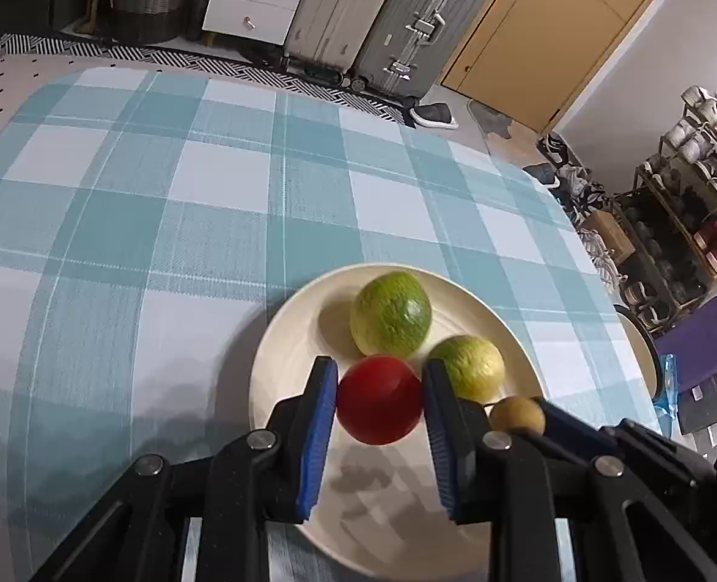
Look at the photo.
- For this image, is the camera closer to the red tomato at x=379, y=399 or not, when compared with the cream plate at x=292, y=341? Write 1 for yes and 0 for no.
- 1
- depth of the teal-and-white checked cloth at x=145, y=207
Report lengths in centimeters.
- around 23.0 cm
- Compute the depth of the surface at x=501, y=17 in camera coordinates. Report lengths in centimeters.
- around 152.1 cm
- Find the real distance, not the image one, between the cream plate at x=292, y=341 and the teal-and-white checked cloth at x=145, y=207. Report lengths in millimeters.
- around 143 mm
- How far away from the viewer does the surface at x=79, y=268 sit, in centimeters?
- around 18.6 cm
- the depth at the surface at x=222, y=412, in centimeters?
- around 18.3 cm
